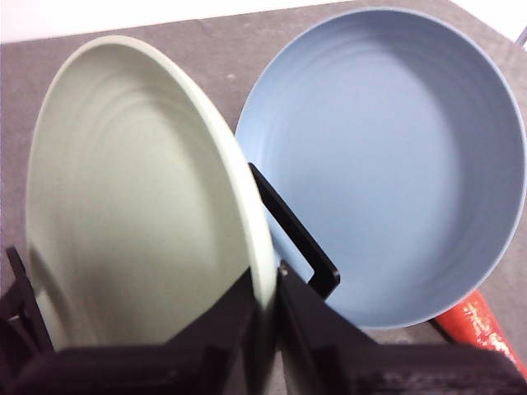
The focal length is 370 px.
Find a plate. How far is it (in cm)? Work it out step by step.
Pixel: (381, 123)
Endpoints: (322, 22), (470, 289)
Span in the image = sqrt((470 - 322)^2 + (289 - 22)^2) = 305 px
Real span: about 19.0 cm
Depth = focal length * real span / span in the image = 370 * 19.0 / 305 = 23.0 cm
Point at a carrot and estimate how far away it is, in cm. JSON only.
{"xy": [469, 322], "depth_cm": 28.4}
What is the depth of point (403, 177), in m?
0.242
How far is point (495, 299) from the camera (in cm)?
33.9
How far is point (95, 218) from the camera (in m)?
0.203
